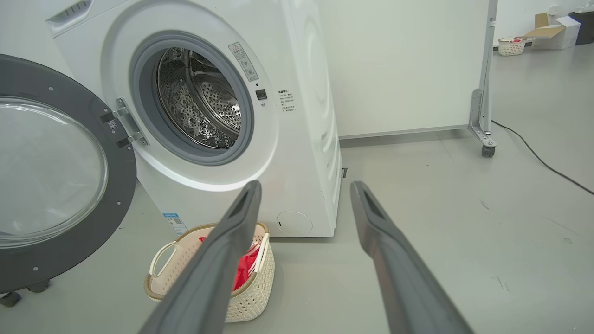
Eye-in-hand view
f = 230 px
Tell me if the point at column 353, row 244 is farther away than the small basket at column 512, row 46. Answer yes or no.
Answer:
No
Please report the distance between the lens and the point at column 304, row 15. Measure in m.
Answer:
0.505 m
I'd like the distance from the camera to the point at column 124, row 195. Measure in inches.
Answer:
21.8 in
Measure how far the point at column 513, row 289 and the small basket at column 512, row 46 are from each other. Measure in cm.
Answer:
252.8 cm
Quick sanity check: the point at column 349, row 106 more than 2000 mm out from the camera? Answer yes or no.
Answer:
No
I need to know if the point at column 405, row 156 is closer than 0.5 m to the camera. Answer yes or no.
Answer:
No
